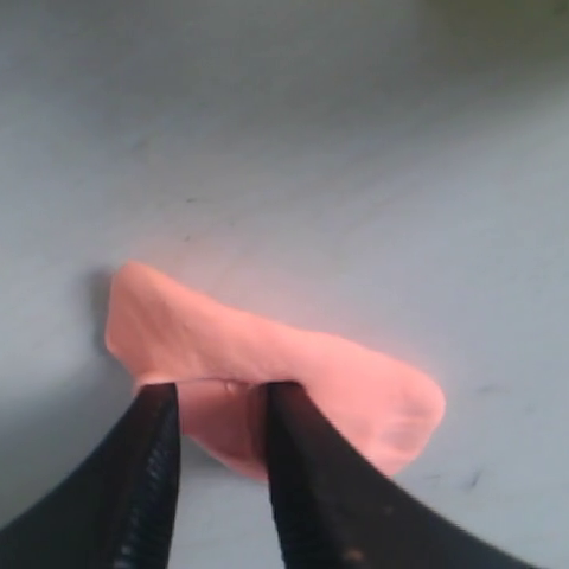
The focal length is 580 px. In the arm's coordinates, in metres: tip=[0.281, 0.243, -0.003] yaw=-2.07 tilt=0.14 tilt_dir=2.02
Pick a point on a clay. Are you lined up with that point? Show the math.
Clay: at (168, 332)
Where the gripper would land: (226, 423)
Gap right in the image ≈ -0.013 m
Gap up in the image ≈ 0.019 m
Image right, in the arm's axes = (cos(yaw), sin(yaw)) = (cos(-2.07), sin(-2.07)) = (-0.479, -0.878)
Image up, in the arm's axes = (-sin(yaw), cos(yaw)) = (0.878, -0.479)
Move = gap right × image right + gap up × image up = -0.013 × (-0.479, -0.878) + 0.019 × (0.878, -0.479) = (0.023, 0.002) m
Goal = tip + move = (0.281, 0.243) + (0.023, 0.002) = (0.304, 0.245) m
Distance to move = √(0.023² + 0.002²) = 0.023 m
Lined up (within 0.02 m)? 0.023 ≥ 0.02, so no
